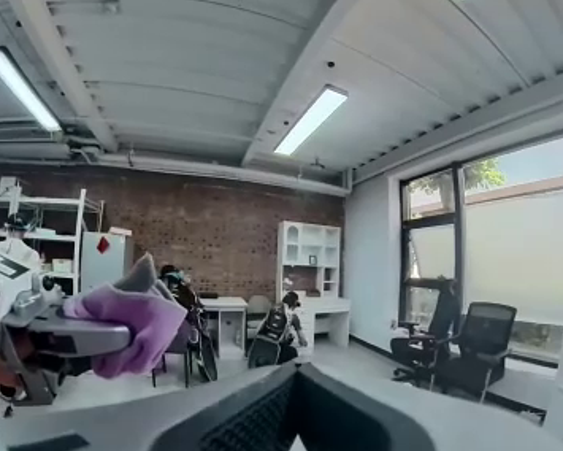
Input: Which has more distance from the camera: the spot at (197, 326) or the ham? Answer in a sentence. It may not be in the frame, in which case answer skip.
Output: skip
Input: What distance is the spot at (219, 267) from the camera at? A rough figure will do. Answer in a sentence.
Output: The depth of the spot at (219, 267) is 3.5 m.
Input: am i right that the purple cloth is further from camera than the spot at (199, 200)
(yes/no)
It may not be in the frame, in which case answer skip.
Output: no
Input: Length of the straight line joining the spot at (390, 299) and the spot at (83, 227)? A rough figure will do. Answer in a sentence.
Output: The spot at (83, 227) lies at a distance from the spot at (390, 299) of about 4.2 m.
